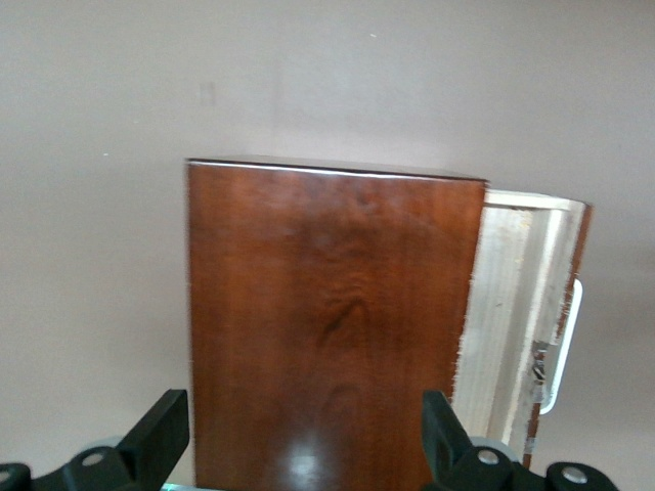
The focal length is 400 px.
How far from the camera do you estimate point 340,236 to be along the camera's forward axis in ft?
1.137

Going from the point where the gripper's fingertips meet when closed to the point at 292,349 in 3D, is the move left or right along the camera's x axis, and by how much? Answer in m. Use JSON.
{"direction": "left", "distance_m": 0.026}

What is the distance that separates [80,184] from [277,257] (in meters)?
0.385

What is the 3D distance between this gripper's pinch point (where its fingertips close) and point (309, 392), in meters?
0.234

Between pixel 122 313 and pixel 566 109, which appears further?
pixel 122 313

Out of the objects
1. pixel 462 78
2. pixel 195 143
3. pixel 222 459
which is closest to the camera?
pixel 222 459

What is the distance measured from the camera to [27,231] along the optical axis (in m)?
0.582

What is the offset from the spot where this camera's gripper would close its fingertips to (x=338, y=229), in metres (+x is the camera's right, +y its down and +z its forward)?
(0.017, -0.080, 0.181)

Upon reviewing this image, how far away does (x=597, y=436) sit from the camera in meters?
0.614

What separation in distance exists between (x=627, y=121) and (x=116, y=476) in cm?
63.3

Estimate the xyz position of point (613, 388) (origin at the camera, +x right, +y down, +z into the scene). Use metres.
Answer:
(0.427, 0.209, 0.593)

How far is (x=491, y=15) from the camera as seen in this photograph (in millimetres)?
483

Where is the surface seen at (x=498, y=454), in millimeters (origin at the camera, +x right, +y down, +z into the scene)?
(44, 54, 104)

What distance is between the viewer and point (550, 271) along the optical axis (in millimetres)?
392

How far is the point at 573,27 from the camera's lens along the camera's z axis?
0.481 metres

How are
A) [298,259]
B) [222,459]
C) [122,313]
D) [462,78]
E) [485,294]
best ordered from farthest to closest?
[122,313] > [462,78] > [485,294] > [222,459] > [298,259]

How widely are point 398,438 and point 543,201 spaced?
0.269m

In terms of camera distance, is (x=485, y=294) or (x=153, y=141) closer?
(x=485, y=294)

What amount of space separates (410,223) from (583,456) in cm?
56.1

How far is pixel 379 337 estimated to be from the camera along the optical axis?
36.7cm

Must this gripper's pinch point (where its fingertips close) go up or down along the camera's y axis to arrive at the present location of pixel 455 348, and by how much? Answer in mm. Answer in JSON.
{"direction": "down", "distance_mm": 28}

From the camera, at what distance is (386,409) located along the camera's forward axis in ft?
1.264

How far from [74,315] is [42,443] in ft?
0.837

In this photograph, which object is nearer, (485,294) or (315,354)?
(315,354)

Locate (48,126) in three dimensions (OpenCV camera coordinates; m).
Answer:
(-0.390, -0.171, 0.543)

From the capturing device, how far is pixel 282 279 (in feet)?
1.178

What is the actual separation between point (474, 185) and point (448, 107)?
22.5 cm
